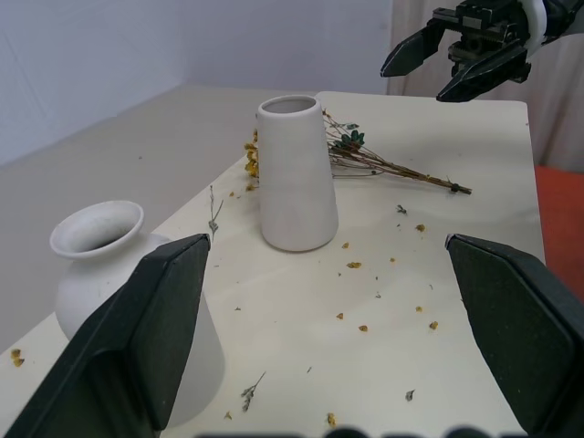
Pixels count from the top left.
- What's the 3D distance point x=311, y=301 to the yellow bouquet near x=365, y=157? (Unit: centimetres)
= 23.0
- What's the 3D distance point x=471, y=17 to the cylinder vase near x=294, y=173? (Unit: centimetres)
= 19.4
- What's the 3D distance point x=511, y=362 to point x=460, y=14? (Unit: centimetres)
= 32.2
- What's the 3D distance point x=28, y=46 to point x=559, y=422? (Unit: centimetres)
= 78.9
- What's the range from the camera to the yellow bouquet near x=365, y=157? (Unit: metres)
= 0.462
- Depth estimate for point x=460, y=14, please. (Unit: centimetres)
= 30.2
